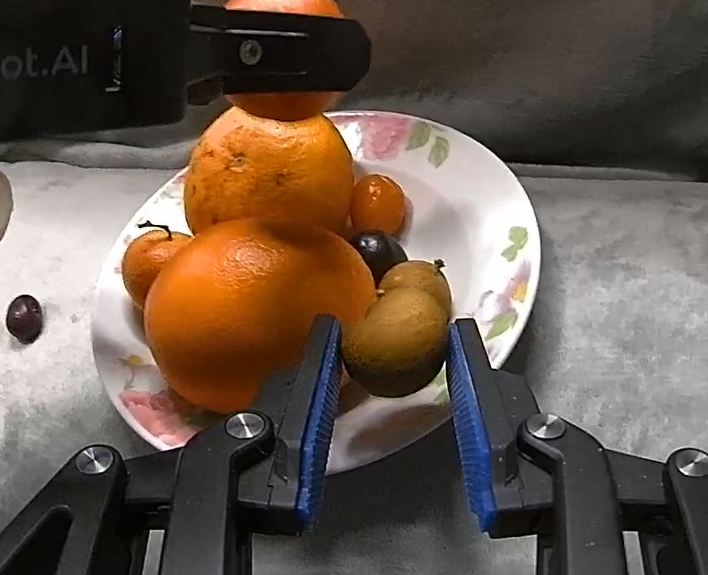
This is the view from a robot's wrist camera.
Along the viewing direction, how far away is the spot at x=517, y=351 (m)? Round it. 0.17
camera to the spot at x=408, y=26 distance pls
Measure in m. Round it. 0.20
How far does the spot at x=377, y=556 lie from the point of view of this shot (m)? Round it. 0.14
Please compare the spot at x=118, y=227 and the spot at x=554, y=231 and say which is nearer to the camera. spot at x=554, y=231
